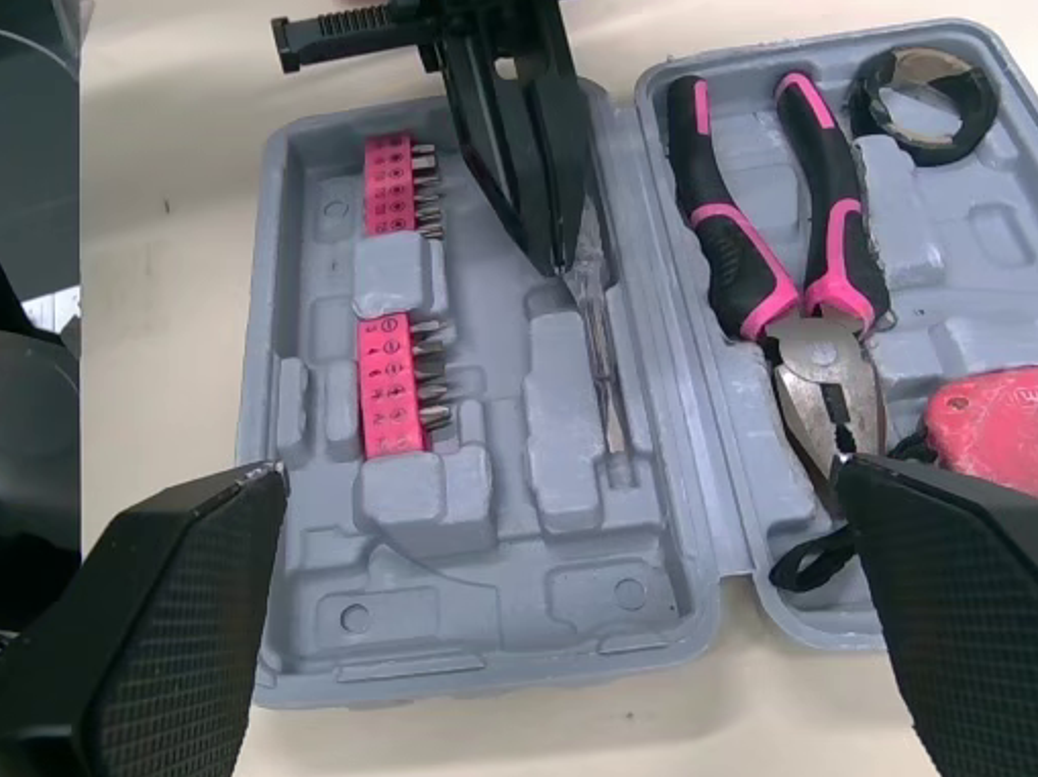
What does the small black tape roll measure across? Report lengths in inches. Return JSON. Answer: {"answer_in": 1.7}
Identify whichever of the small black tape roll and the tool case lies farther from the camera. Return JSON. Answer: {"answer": "small black tape roll"}
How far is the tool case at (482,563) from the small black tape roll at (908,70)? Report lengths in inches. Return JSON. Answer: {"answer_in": 8.2}
